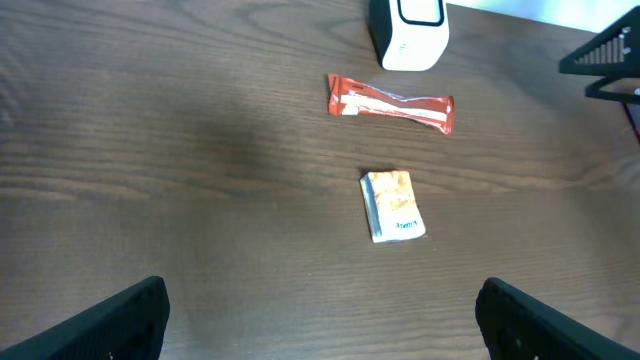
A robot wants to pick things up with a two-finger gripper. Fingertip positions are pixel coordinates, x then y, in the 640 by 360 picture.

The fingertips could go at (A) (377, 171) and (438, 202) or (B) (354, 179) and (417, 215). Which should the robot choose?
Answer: B

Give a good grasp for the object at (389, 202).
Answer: [[351, 211], [422, 214]]

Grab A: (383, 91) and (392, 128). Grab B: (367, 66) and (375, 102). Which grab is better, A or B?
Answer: A

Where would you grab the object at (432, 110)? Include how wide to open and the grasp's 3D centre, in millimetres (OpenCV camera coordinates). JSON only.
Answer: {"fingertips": [[392, 133], [396, 92]], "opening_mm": 67, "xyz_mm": [92, -89, 420]}

